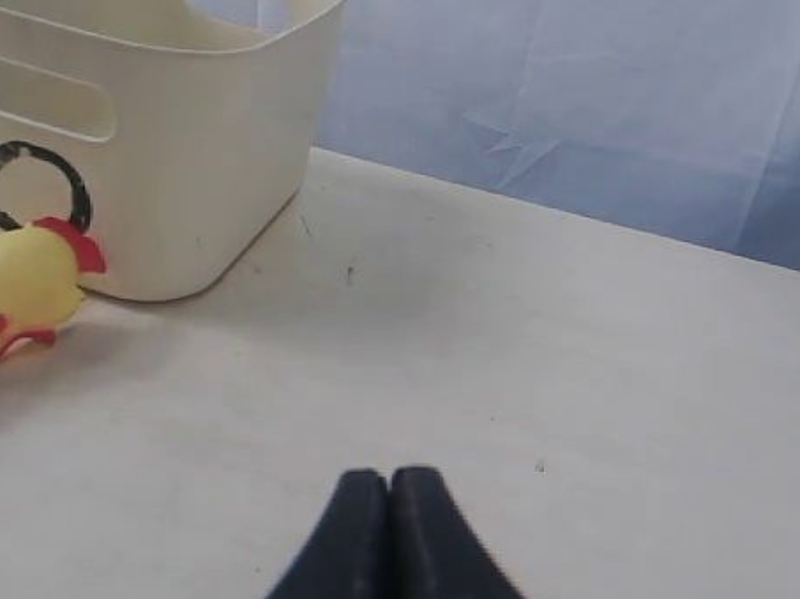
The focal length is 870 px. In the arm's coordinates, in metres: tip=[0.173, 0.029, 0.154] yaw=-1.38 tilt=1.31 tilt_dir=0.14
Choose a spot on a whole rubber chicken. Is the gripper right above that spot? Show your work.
Whole rubber chicken: pixel (13, 290)
Where the gripper would land: below the image
Offset right in the image ~ -0.134 m
Offset up in the image ~ 0.235 m
Image right, in the arm's axes = (cos(yaw), sin(yaw)) = (cos(-1.38), sin(-1.38)) = (0.190, -0.982)
Image up, in the arm's axes = (-sin(yaw), cos(yaw)) = (0.982, 0.190)
Move = offset right * image right + offset up * image up = -0.134 * (0.190, -0.982) + 0.235 * (0.982, 0.190) = (0.205, 0.176) m
Goal = tip + move = (0.173, 0.029) + (0.205, 0.176) = (0.378, 0.205) m
Length of the move = sqrt(0.205**2 + 0.176**2) = 0.270 m
Lined up (within 0.02 m)? 0.270 >= 0.02, so no
